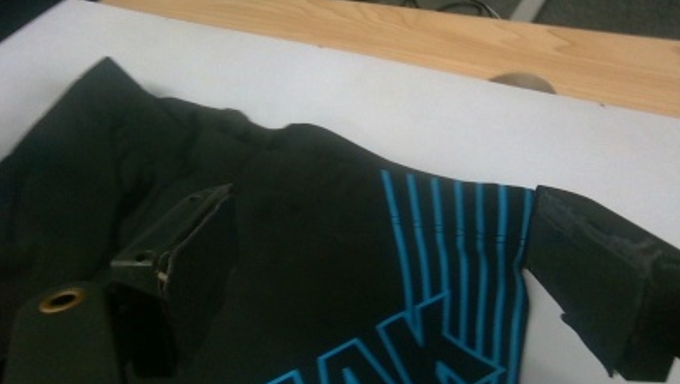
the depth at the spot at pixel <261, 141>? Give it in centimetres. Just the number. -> 23.5
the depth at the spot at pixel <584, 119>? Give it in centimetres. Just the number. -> 20.8
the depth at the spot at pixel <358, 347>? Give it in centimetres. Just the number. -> 16.0
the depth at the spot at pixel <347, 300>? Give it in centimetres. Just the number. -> 17.1
